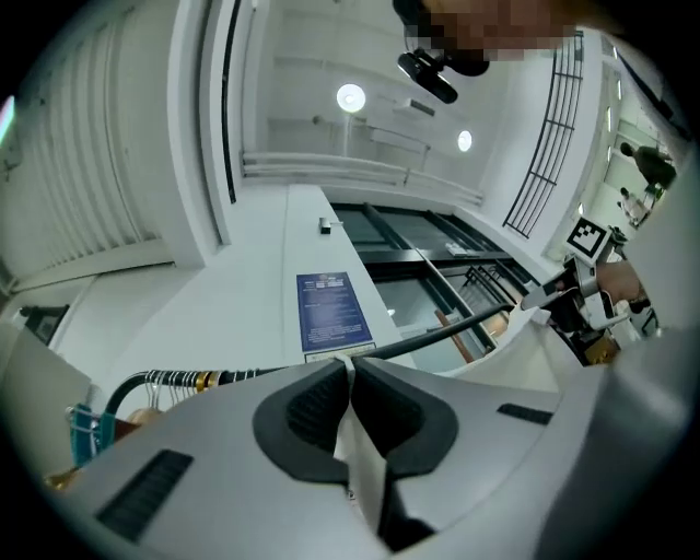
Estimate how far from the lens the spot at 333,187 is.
Roughly 2.77 m from the viewpoint.
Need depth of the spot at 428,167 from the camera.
Roughly 3.73 m from the viewpoint.
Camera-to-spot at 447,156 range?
Somewhere near 3.59 m.
